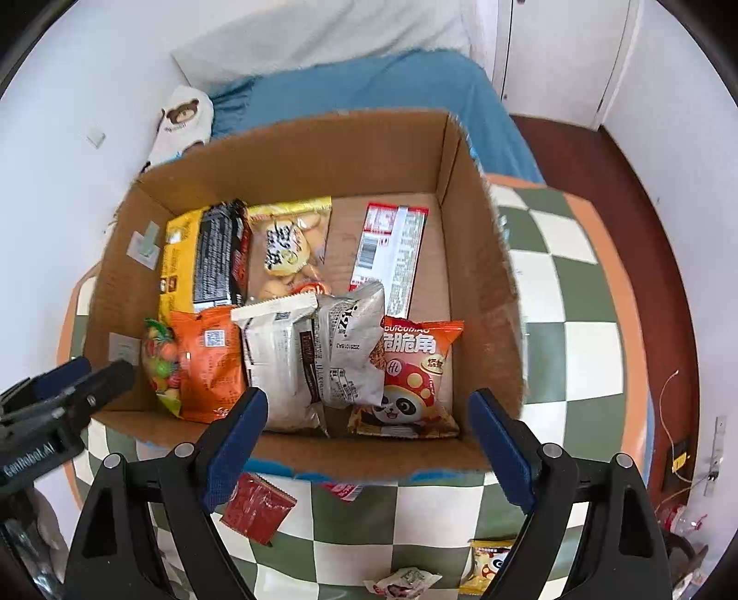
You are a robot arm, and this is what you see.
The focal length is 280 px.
The estimated depth of the spot at (378, 197) from the camera is 27.3 cm.
The estimated depth of the spot at (562, 147) from the camera is 109.9 cm.
Seen from the camera, the spot at (160, 424) lies at a depth of 19.2 cm.
Seen from the camera, the spot at (571, 191) lies at a depth of 102.4 cm.
Seen from the camera, of the spot at (163, 216) and the spot at (429, 517) the further one is the spot at (163, 216).
Measured from the camera, the spot at (552, 401) is 20.7 cm away.
